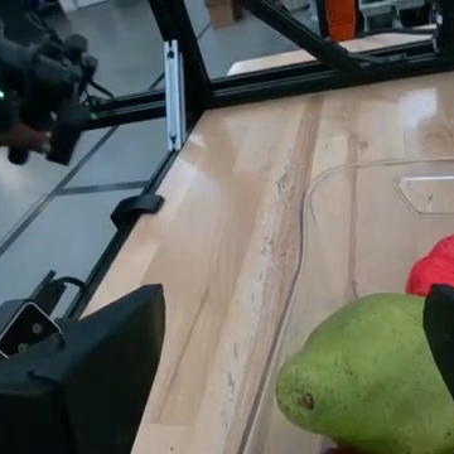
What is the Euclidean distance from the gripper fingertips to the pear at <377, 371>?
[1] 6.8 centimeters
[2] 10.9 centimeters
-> 1
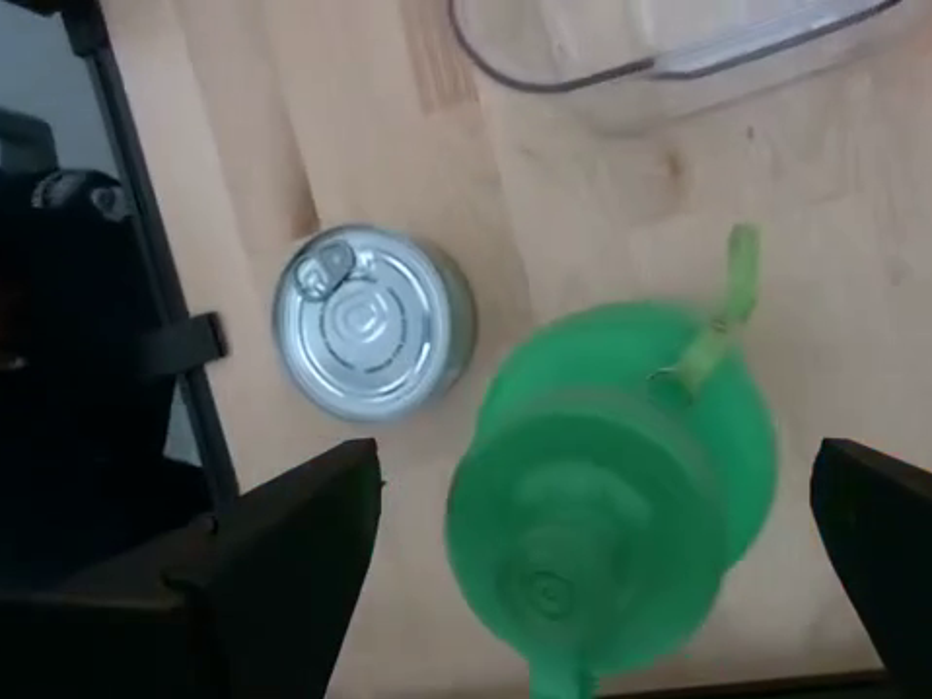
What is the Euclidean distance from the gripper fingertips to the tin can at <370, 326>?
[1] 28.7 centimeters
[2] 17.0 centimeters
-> 2
